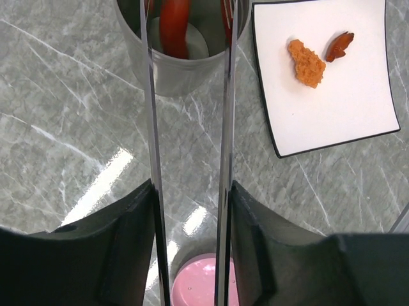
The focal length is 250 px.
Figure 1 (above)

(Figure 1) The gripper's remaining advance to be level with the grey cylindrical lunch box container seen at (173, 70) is 10.5 centimetres.
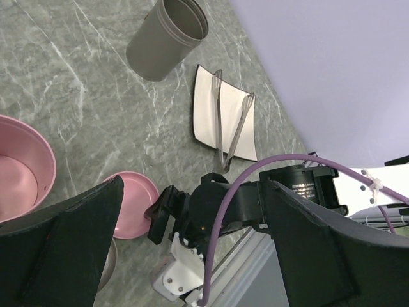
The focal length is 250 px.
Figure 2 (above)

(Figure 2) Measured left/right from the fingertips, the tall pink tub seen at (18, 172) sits 26.5 centimetres left.
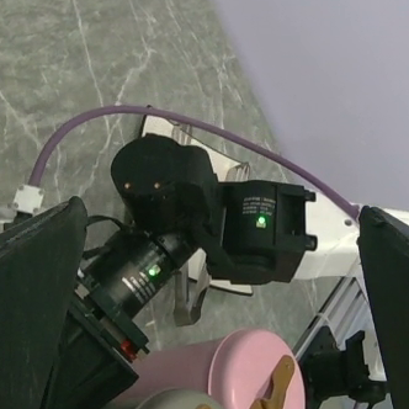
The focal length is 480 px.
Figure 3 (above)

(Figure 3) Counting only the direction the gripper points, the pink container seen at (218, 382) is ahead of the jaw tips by 2.6 centimetres.
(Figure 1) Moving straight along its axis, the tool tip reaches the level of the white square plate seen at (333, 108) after 21.3 centimetres.
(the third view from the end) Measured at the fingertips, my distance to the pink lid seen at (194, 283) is 26.6 centimetres.
